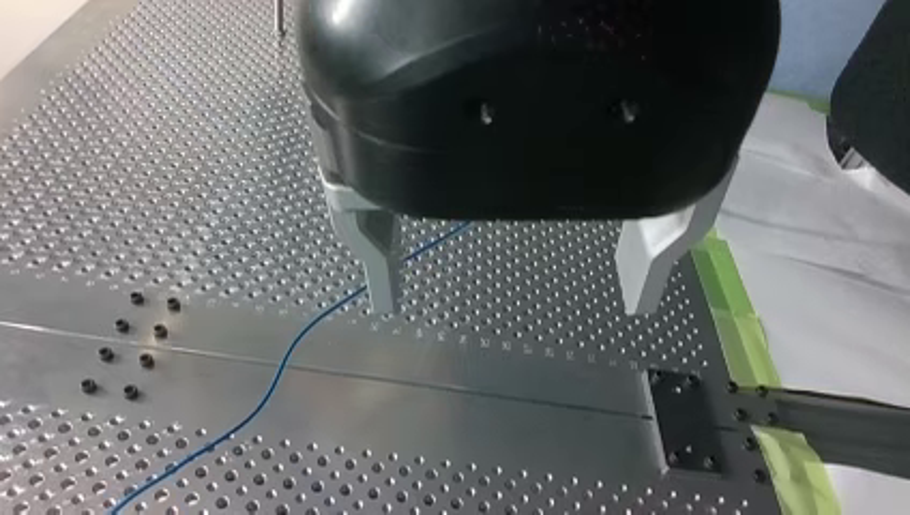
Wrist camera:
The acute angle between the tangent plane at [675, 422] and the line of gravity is 89 degrees.
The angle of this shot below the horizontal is 42 degrees.
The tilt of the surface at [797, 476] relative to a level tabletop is 8 degrees.
